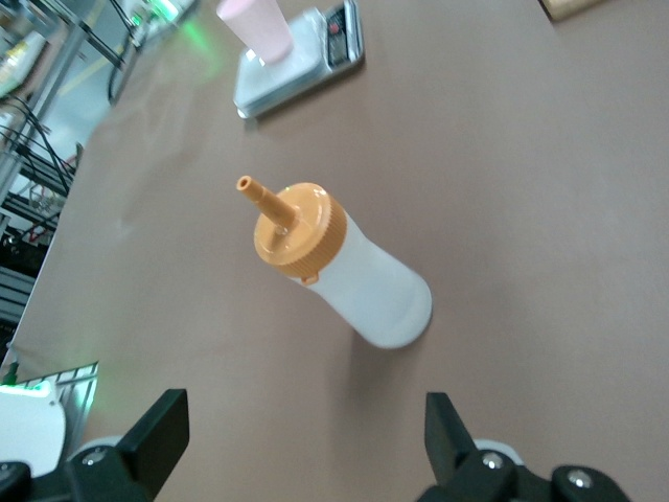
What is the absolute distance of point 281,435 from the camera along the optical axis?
345 mm

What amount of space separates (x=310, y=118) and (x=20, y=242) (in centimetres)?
133.0

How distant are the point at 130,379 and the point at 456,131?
0.46m

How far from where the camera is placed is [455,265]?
0.34m

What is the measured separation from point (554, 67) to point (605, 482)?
0.40 meters

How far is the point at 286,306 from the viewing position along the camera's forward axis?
0.41 metres

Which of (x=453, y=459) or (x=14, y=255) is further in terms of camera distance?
(x=14, y=255)

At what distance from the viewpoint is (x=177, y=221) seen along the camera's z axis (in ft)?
1.92

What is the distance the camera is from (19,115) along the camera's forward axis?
1417 millimetres

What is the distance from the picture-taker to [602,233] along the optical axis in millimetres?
292

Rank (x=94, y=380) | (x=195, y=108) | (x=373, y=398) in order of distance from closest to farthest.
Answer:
(x=373, y=398) → (x=94, y=380) → (x=195, y=108)

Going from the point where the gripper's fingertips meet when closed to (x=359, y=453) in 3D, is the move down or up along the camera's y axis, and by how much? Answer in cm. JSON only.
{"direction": "down", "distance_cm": 9.3}

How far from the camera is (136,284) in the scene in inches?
22.11

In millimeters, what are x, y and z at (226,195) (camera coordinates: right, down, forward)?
(-151, -79, 551)

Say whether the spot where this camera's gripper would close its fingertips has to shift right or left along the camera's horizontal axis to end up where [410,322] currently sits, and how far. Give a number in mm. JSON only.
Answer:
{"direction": "right", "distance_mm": 66}

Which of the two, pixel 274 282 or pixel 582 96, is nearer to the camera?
pixel 582 96

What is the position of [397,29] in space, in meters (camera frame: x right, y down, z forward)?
(0.080, -0.295, 0.531)

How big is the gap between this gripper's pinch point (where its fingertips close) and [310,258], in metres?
0.08

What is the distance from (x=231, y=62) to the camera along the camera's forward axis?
73.8cm

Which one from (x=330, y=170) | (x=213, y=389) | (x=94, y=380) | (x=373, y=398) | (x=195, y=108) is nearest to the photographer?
(x=373, y=398)

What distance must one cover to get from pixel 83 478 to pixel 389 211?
33.8 cm

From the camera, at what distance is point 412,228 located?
0.38m

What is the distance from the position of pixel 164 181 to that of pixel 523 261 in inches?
22.03

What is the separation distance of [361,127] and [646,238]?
1.008 ft

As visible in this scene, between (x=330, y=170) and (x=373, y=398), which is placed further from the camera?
(x=330, y=170)

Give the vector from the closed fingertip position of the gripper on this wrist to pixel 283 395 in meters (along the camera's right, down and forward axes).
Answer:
(-0.037, 0.069, 0.200)

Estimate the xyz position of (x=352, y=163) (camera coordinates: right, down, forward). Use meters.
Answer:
(0.018, -0.101, 0.457)
